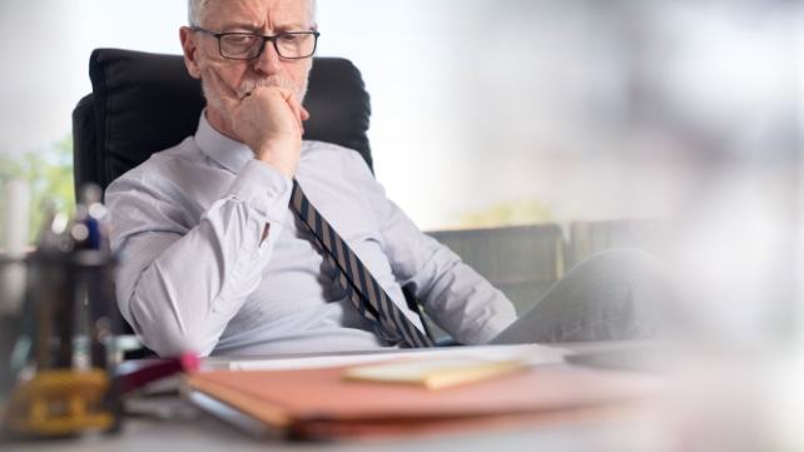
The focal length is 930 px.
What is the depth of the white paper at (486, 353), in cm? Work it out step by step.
Edge pixels: (229, 362), (566, 355)
Physical size: about 24.0 cm
Apparent size = sqrt((566 - 229)^2 + (362 - 355)^2) = 337 px
Distance = focal length * physical size / apparent size = 930 * 24.0 / 337 = 66.2 cm
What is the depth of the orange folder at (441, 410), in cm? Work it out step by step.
Edge pixels: (194, 390), (644, 384)
Physical size: about 21.4 cm
Apparent size = sqrt((644 - 194)^2 + (390 - 384)^2) = 450 px
Distance = focal length * physical size / apparent size = 930 * 21.4 / 450 = 44.2 cm
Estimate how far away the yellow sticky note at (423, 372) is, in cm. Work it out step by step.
Edge pixels: (346, 369), (522, 369)
Physical size: about 9.5 cm
Apparent size = 522 - 346 = 176 px
Distance = focal length * physical size / apparent size = 930 * 9.5 / 176 = 50.2 cm
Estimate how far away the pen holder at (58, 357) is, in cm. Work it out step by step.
Edge pixels: (62, 252), (61, 436)
Physical size: about 8.3 cm
Apparent size = sqrt((62 - 61)^2 + (436 - 252)^2) = 184 px
Distance = focal length * physical size / apparent size = 930 * 8.3 / 184 = 42.0 cm
